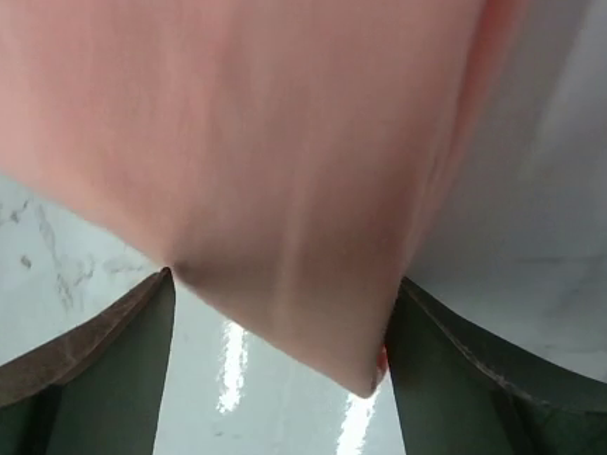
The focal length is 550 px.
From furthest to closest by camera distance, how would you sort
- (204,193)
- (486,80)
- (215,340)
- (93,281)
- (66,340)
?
1. (93,281)
2. (215,340)
3. (204,193)
4. (486,80)
5. (66,340)

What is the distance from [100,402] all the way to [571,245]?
102mm

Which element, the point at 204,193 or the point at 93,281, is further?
the point at 93,281

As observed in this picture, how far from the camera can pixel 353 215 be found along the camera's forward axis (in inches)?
5.32

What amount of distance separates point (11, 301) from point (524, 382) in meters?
0.31

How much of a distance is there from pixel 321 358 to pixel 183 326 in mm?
85

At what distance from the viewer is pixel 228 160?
146mm

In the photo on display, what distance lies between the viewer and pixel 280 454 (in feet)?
0.69

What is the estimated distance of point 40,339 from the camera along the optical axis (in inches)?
12.12

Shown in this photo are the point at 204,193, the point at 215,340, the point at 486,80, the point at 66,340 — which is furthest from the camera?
the point at 215,340

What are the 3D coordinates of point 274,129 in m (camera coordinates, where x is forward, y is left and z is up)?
(0.136, 0.007, 0.024)

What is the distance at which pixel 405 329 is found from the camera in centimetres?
12.5

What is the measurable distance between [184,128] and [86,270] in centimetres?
13.2

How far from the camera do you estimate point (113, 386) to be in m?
0.10

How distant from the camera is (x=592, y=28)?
0.11 metres

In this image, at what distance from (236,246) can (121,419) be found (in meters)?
0.06

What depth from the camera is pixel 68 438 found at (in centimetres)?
7.7

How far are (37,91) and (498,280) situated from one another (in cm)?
14.6

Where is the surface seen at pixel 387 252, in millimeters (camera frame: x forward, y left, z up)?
(135, -20, -6)

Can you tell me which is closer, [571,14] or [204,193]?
[571,14]

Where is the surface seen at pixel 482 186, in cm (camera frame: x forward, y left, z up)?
(13.1, -4.2, 1.0)

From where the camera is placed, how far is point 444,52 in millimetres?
114

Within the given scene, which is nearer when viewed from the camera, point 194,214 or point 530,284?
point 530,284
